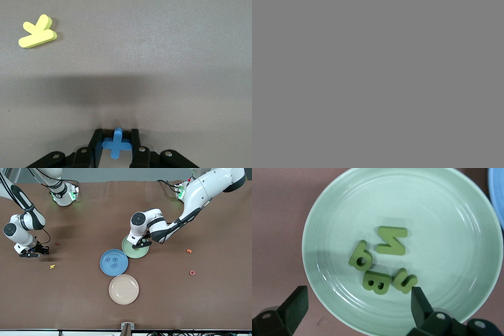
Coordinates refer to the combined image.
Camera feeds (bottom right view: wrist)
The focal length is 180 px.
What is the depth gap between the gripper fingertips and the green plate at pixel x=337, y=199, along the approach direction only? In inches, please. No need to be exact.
1 in.
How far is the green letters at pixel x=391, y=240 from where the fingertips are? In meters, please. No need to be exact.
0.06 m.
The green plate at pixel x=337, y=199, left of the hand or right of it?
Left.
